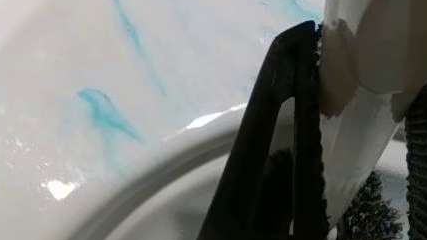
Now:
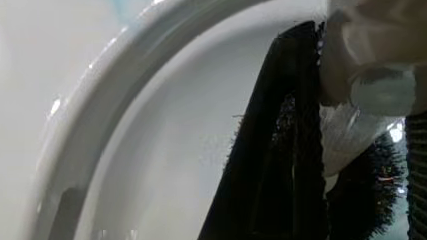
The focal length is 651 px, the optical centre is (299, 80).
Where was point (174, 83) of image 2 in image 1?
[159, 220]
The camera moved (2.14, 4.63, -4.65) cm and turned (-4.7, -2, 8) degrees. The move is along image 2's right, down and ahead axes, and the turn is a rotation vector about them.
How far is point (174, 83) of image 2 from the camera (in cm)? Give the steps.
Same point in image 1: (159, 220)
Lens distortion: small
Without the rotation = (159, 220) rotated by (4.7, 2, -8) degrees = (201, 180)
Parallax in y = 180 − 83 = 97 px
Pixels from centre = 180 − 80 = 100 px
Depth = (focal length × move down − pixels from centre × move ahead) ÷ parallax = (651 × 4.63 − 100 × (-4.65)) ÷ 97 = (3014.13 − (-465)) ÷ 97 = 3479.13 ÷ 97 = 35.9 cm
